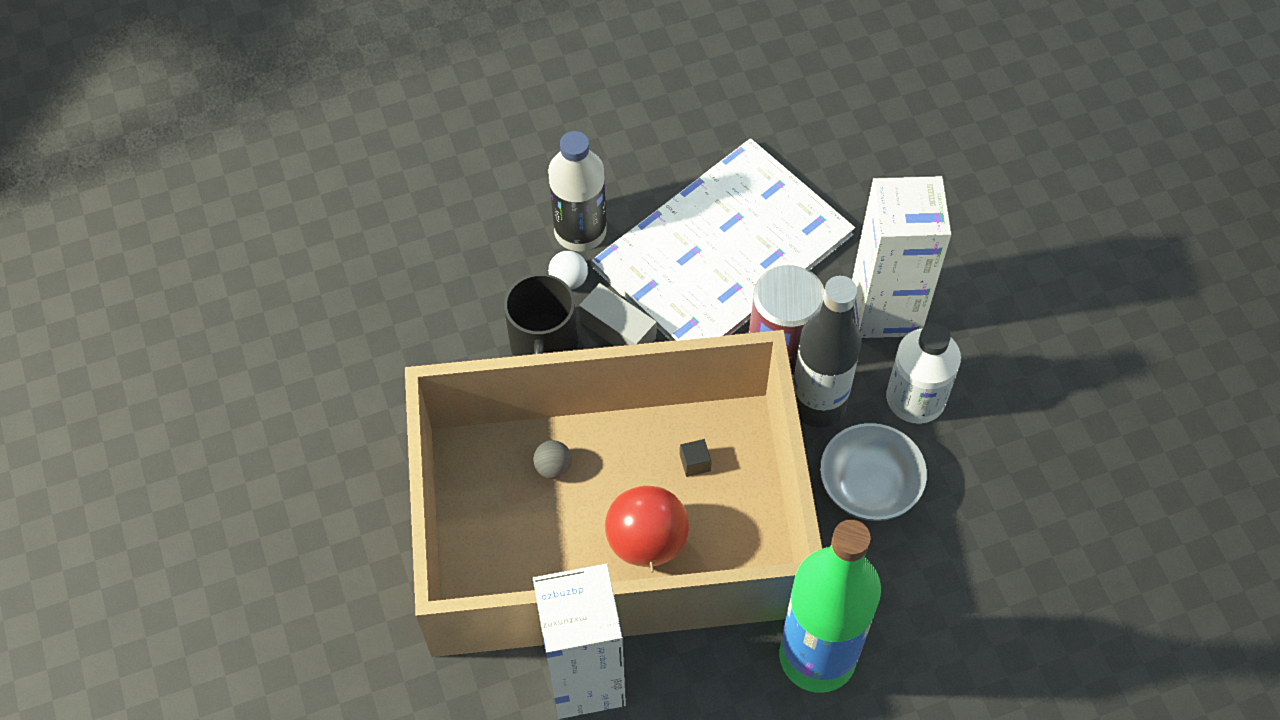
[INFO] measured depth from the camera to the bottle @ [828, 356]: 1.6 meters.
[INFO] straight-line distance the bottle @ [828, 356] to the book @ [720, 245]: 0.3 meters.
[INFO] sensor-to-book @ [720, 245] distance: 1.8 meters.
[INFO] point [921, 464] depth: 1.6 meters.
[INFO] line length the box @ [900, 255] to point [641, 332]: 0.3 meters.
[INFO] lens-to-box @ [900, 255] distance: 1.6 meters.
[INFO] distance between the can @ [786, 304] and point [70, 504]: 0.8 meters.
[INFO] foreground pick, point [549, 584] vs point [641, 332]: Point [549, 584].
